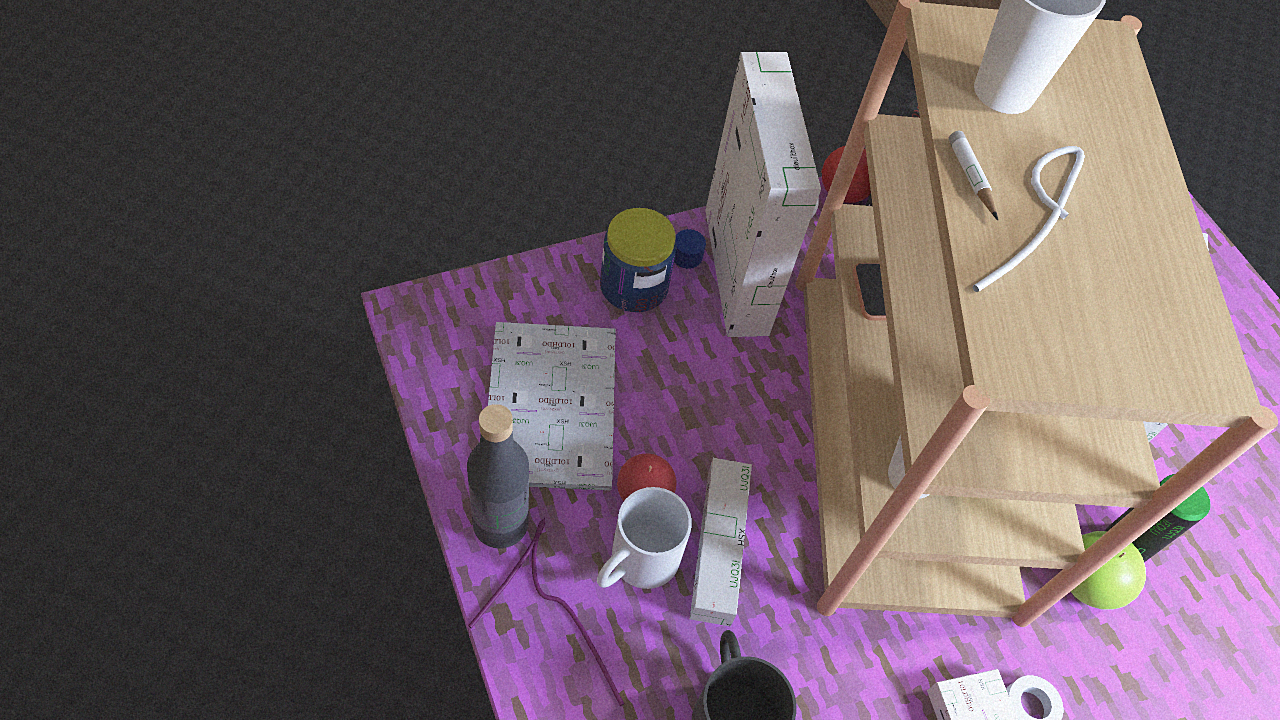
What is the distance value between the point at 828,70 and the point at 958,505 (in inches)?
67.80

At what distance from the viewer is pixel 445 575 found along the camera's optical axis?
176.6cm

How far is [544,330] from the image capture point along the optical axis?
4.151 feet

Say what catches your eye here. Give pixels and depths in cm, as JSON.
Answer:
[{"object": "mug", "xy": [649, 531], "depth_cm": 114.6}, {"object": "box", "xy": [760, 193], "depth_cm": 110.9}]

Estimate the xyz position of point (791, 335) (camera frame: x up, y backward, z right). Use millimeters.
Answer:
(30, -1308, 188)

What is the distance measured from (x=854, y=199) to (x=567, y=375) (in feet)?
1.540

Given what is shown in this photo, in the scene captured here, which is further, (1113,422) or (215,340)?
(215,340)

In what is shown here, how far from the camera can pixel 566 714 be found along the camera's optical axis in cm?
103.8

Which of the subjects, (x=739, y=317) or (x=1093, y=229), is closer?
(x=1093, y=229)

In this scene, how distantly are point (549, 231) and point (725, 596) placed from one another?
4.083 feet

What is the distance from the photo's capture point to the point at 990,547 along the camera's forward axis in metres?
1.001

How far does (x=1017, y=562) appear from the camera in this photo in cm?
100.5

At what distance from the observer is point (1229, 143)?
2.515 metres

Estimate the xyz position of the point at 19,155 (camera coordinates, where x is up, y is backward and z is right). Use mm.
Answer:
(419, -2158, -1273)

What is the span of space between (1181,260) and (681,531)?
536 millimetres

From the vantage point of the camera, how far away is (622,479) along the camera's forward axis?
3.710 feet

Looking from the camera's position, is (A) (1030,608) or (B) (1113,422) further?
(A) (1030,608)

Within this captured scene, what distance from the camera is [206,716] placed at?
5.289ft
